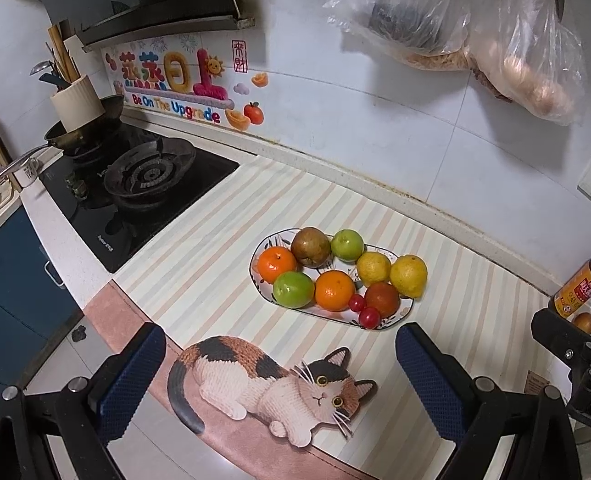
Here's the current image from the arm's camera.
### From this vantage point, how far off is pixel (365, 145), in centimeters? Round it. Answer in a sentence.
The estimated depth of pixel (365, 145) from the camera is 54 centimeters.

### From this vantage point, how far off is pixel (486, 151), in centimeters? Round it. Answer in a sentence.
The estimated depth of pixel (486, 151) from the camera is 39 centimeters.

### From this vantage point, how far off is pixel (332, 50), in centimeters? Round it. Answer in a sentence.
The estimated depth of pixel (332, 50) from the camera is 42 centimeters.

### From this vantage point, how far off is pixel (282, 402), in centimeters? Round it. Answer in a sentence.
The estimated depth of pixel (282, 402) from the camera is 35 centimeters.

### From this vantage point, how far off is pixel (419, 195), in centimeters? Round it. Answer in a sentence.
The estimated depth of pixel (419, 195) from the camera is 54 centimeters.

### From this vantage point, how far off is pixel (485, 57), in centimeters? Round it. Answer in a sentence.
The estimated depth of pixel (485, 57) from the camera is 24 centimeters.

